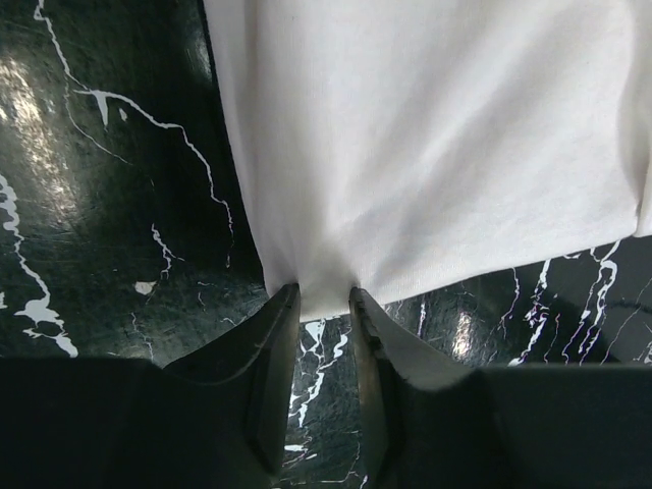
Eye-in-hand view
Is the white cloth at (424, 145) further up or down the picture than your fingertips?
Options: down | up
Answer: up
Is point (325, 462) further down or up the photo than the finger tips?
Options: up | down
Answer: down
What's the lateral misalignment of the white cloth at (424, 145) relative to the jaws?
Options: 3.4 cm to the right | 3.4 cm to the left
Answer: 3.4 cm to the right
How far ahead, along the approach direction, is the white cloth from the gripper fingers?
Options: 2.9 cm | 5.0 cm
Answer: 2.9 cm
